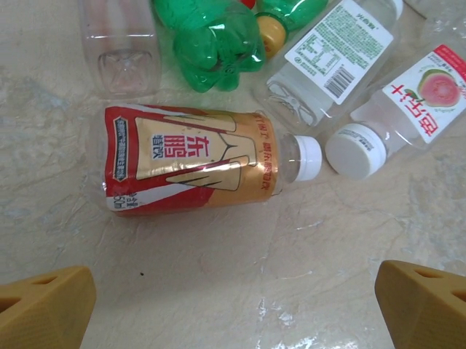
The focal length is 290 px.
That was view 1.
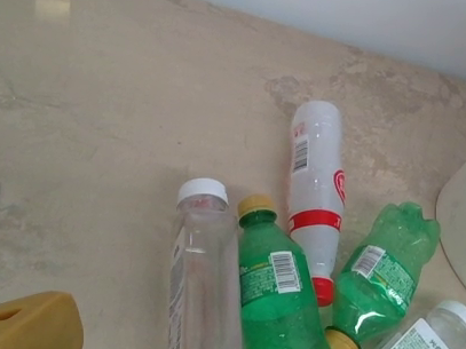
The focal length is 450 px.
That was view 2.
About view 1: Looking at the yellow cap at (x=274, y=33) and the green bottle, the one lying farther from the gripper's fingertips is the yellow cap.
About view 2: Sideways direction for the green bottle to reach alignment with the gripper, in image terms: left.
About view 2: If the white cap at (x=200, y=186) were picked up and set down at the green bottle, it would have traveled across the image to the right.
